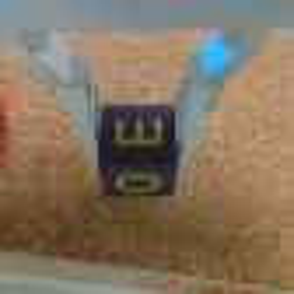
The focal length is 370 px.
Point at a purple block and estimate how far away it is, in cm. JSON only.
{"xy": [138, 148], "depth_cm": 18.1}
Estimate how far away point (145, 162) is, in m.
0.179
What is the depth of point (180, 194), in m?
0.232
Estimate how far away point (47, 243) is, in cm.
19.8
